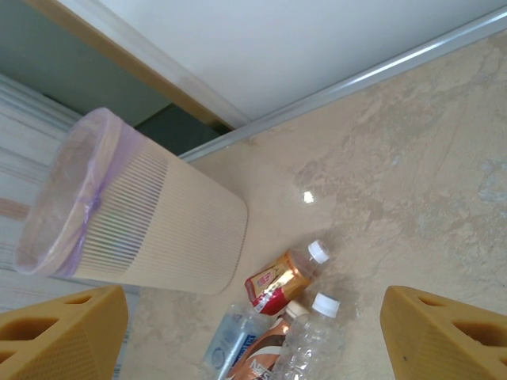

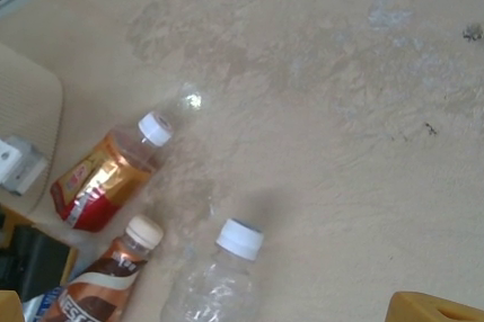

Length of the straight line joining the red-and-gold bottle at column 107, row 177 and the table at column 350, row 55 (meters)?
0.229

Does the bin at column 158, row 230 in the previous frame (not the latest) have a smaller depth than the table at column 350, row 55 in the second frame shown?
No

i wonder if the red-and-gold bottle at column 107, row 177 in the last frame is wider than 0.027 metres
Yes

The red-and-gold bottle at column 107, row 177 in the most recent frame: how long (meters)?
0.131

